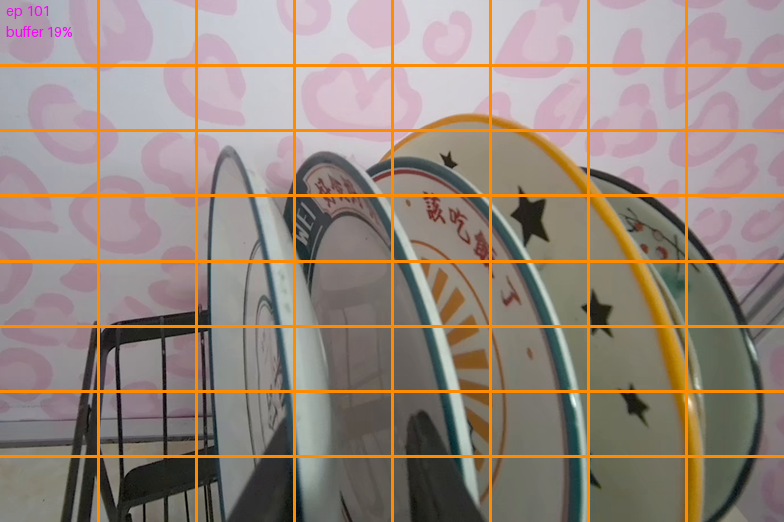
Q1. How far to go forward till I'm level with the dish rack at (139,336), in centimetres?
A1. About 12.3 centimeters along the axis.

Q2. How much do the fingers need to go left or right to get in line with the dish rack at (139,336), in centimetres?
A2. 13.1 centimeters to the left, more or less.

